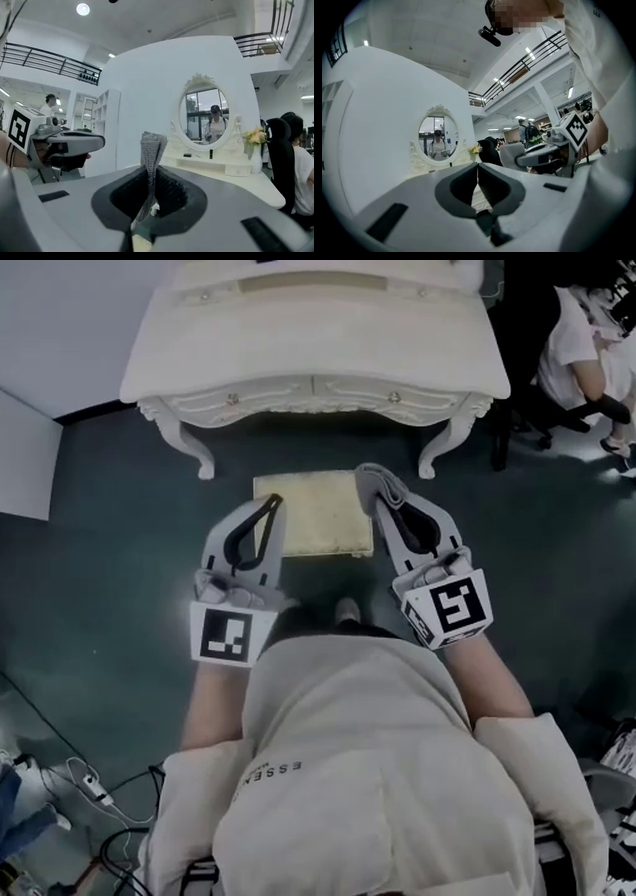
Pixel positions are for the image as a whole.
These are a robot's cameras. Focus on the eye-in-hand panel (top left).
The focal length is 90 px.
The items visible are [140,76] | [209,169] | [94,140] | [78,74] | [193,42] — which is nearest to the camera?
[94,140]

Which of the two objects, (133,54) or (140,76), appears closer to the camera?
(140,76)

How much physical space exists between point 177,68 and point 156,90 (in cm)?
38.1

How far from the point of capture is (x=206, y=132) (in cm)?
79.5

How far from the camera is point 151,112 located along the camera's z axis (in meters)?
1.176

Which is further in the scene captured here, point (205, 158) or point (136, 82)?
point (136, 82)

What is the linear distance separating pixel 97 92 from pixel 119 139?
7.277 feet

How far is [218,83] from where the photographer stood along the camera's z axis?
2.288 ft

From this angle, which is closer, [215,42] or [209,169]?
[209,169]

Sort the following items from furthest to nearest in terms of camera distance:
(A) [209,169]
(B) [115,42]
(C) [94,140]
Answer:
(B) [115,42]
(A) [209,169]
(C) [94,140]

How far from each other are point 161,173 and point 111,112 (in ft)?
5.900

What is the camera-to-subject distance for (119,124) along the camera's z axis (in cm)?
164.0

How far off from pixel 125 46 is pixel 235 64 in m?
5.019

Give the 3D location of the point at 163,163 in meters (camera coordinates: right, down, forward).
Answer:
(0.066, 0.346, 0.830)

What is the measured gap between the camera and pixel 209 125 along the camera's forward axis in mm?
785

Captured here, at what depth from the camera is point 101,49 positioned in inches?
125.36

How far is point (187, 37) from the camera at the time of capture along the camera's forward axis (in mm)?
937

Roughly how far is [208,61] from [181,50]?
42.2cm

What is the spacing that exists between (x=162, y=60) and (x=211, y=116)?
3.296 ft

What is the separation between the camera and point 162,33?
3.370 m

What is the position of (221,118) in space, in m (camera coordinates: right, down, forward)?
(0.558, -0.057, 0.717)

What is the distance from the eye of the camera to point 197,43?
0.844 m

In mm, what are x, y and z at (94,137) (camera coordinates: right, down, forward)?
(-117, 23, 155)
